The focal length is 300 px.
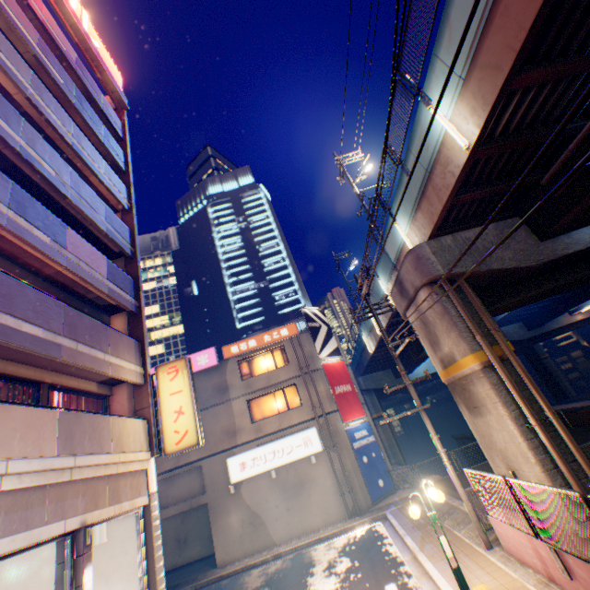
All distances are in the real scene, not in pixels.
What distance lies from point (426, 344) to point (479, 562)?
6767mm

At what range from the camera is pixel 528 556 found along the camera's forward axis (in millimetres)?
7105

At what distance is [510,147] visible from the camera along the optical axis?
25.9 ft

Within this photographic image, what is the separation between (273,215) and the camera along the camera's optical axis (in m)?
64.5

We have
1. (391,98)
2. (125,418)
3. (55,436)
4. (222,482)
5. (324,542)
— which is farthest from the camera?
(222,482)

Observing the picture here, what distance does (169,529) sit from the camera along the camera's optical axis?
2173 cm

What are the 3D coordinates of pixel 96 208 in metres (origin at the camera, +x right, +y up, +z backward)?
(-8.39, 3.64, -12.46)

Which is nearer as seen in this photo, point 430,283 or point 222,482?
point 430,283

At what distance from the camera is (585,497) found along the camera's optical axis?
4605 millimetres

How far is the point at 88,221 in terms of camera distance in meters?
12.4

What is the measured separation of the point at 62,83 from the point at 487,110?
1696 cm

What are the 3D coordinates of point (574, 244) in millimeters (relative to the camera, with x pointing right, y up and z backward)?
(9707, 1743, -10234)

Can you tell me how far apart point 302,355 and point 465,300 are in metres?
13.1

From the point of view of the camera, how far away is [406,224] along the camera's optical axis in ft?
39.7

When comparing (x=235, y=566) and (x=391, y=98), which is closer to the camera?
(x=391, y=98)

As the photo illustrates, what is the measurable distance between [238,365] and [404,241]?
49.3 feet

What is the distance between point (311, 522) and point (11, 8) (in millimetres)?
27718

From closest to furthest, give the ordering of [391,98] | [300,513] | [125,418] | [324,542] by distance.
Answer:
[391,98]
[125,418]
[324,542]
[300,513]

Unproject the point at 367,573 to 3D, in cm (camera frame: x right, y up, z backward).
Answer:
(255, -982, -1039)

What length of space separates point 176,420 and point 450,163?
12442mm

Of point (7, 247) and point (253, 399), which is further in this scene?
point (253, 399)

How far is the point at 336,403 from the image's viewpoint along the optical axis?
2055cm

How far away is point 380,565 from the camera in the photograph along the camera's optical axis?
10.6m
